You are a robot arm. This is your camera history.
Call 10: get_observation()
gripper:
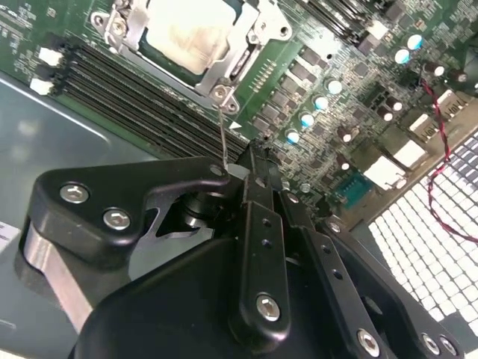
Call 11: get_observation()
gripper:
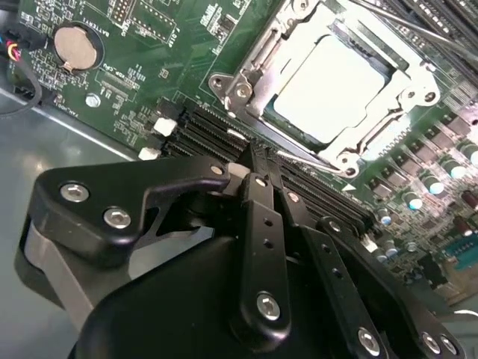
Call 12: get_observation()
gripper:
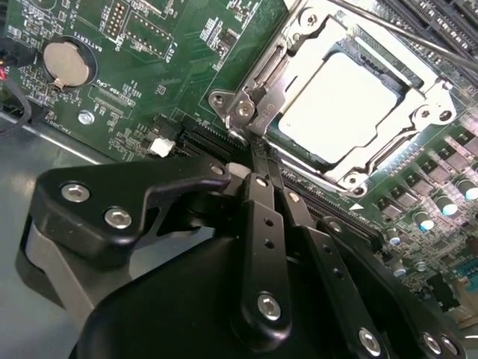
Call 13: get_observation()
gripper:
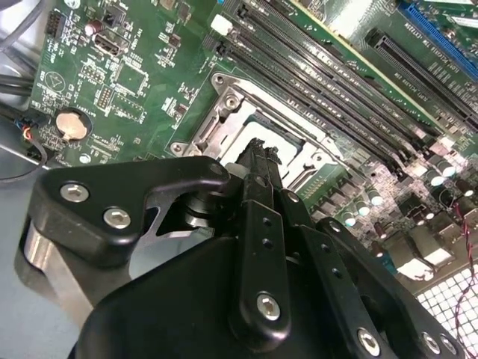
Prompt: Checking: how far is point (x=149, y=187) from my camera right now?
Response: 3.3 inches

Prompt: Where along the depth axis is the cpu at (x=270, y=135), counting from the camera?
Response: 7.4 inches

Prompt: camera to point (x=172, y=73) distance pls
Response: 6.9 inches

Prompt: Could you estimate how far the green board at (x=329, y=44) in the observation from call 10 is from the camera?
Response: 7.0 inches

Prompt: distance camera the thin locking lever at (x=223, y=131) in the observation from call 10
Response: 8.1 inches

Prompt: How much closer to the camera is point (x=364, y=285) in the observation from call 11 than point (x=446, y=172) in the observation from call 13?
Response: 3.9 inches

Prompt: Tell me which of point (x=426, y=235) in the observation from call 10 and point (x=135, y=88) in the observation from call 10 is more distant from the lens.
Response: point (x=135, y=88) in the observation from call 10

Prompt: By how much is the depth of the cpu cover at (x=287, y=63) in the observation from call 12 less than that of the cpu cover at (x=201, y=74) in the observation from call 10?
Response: 2.2 inches

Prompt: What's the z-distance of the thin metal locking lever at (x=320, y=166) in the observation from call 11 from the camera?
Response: 6.9 inches

